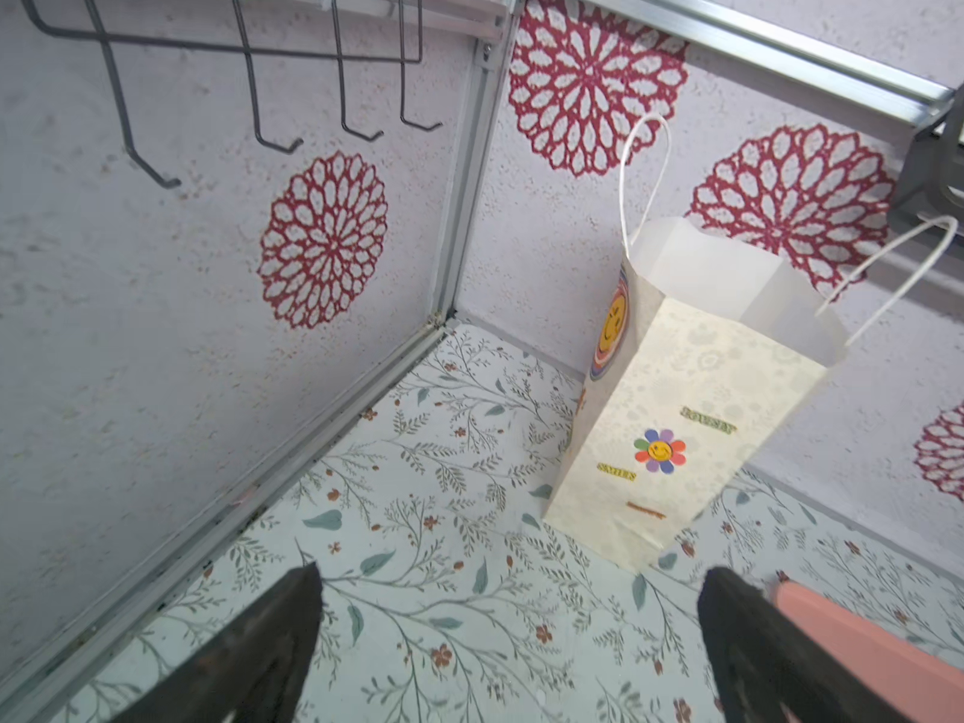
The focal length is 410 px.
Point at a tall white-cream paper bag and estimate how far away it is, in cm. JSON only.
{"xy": [718, 344], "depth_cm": 27.6}
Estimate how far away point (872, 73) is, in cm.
36.0
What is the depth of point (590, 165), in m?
0.52
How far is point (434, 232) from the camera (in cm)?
58.4
